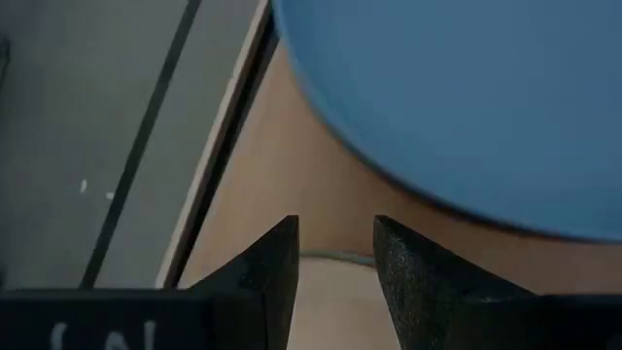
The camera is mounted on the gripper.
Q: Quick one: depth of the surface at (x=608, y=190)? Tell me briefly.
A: I'd estimate 10.9 cm.
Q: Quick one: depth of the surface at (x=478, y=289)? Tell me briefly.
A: I'd estimate 5.9 cm.
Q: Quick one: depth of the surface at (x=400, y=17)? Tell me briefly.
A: I'd estimate 13.7 cm.
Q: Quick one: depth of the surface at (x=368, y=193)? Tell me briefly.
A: I'd estimate 14.5 cm.
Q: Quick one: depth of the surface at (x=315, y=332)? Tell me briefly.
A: I'd estimate 13.6 cm.
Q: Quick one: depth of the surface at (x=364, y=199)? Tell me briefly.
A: I'd estimate 14.5 cm.
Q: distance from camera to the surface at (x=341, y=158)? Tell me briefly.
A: It's 15.1 cm away.
